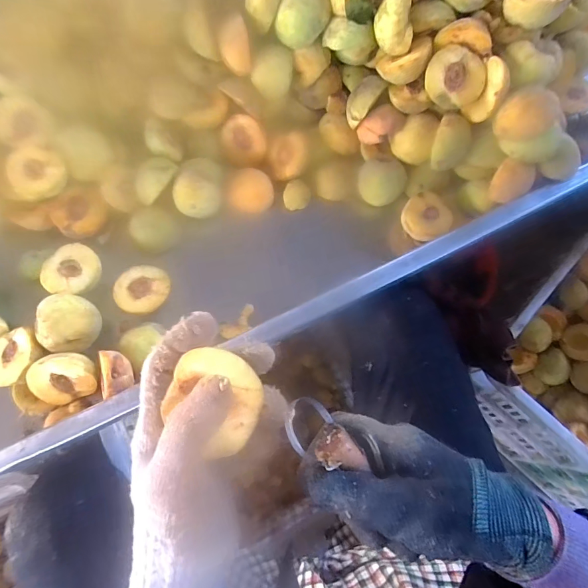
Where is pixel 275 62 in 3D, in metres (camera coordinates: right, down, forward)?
(-0.022, -0.271, 0.451)

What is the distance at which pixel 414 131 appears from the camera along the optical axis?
0.464 metres

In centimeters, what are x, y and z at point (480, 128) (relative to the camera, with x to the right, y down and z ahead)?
(21.5, -19.0, 44.4)

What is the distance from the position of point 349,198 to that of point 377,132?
0.302ft

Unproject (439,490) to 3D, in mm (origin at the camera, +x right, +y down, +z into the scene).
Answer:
(76, 103, 202)

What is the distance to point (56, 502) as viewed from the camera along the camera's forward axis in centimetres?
34.6

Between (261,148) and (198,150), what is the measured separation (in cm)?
9.1

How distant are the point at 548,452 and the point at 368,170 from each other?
0.550 meters

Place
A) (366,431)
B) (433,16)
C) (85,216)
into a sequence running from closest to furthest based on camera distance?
(366,431) < (433,16) < (85,216)

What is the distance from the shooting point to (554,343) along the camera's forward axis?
2.068 ft

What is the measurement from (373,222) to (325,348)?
0.257m

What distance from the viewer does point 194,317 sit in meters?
0.240

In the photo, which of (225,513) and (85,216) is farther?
(85,216)

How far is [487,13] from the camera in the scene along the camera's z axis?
41.1 cm

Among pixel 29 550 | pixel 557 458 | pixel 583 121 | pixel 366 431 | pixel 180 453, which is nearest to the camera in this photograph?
pixel 180 453

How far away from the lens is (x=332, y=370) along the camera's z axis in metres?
0.682

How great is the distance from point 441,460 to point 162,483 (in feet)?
0.495

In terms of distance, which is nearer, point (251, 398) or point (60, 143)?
point (251, 398)

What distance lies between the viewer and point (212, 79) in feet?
1.514

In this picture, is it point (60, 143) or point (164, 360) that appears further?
point (60, 143)

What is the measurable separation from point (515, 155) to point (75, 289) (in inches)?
20.17

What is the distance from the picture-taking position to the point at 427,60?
0.413 meters

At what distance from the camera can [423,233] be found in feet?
1.514
